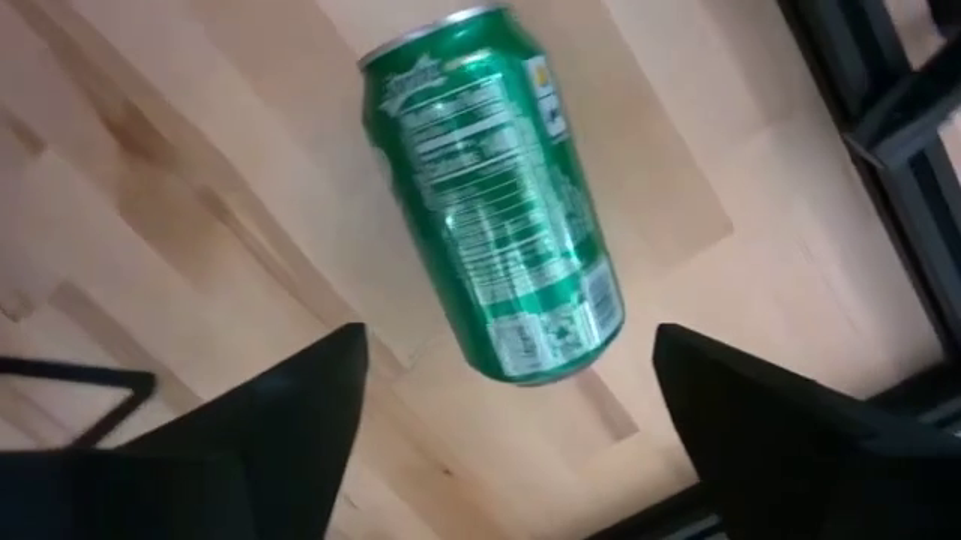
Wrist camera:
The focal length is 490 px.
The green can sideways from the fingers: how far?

left 1.4 cm

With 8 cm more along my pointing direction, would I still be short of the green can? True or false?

false

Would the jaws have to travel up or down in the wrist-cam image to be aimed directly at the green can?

up

